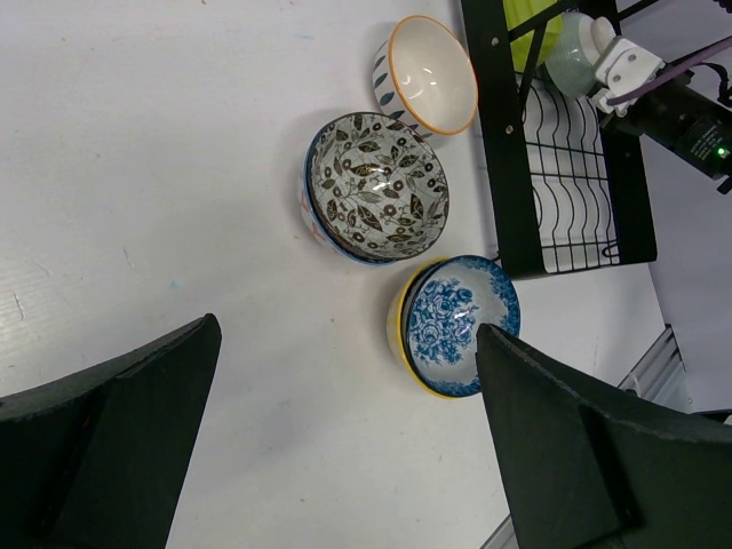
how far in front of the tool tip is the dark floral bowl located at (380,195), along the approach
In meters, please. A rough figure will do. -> roughly 0.22 meters
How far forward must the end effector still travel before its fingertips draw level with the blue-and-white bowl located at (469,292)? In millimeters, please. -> roughly 175 millimeters
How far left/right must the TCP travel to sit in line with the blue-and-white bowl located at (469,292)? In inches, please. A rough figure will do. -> 4 inches to the right
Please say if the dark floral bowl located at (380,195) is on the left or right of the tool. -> right
